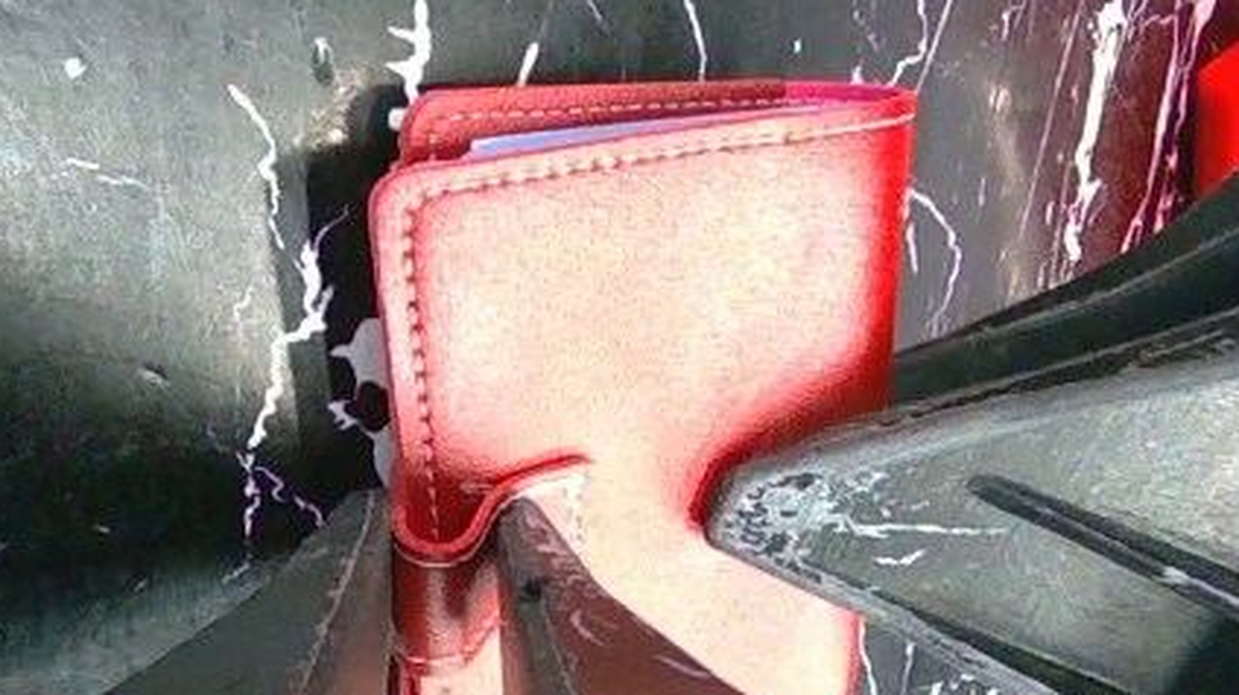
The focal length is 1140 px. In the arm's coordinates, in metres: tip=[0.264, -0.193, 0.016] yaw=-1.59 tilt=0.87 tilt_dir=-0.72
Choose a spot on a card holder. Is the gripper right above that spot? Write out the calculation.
Card holder: pixel (629, 305)
Where the gripper would land: (439, 523)
Gap right in the picture ~ 0.021 m
Gap up in the picture ~ 0.028 m
Picture right, in the arm's axes = (cos(yaw), sin(yaw)) = (cos(-1.59), sin(-1.59)) = (-0.019, -1.000)
Picture up, in the arm's axes = (-sin(yaw), cos(yaw)) = (1.000, -0.019)
Move = gap right * picture right + gap up * picture up = 0.021 * (-0.019, -1.000) + 0.028 * (1.000, -0.019) = (0.028, -0.022) m
New position = tip + move = (0.264, -0.193) + (0.028, -0.022) = (0.292, -0.215) m
Length of the move = sqrt(0.028**2 + (-0.022)**2) = 0.036 m
Lined up (within 0.02 m)? 0.036 >= 0.02, so no
